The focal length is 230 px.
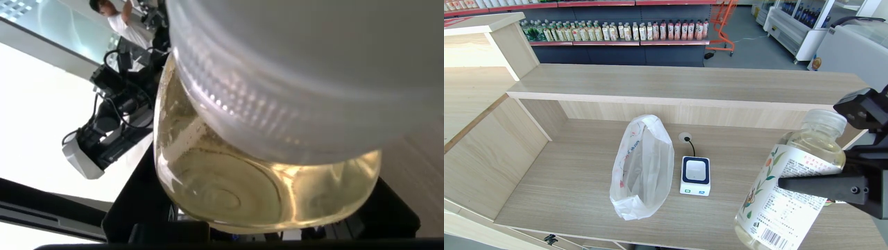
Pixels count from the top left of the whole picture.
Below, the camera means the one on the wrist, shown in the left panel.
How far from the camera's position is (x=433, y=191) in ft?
1.037

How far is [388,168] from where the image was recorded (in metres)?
0.366

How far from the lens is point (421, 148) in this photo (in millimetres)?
344

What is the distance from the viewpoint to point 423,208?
315 mm

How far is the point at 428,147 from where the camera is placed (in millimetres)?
338

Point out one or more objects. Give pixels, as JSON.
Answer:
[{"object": "bottle", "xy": [278, 160]}]

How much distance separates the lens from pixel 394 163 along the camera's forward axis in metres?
0.363
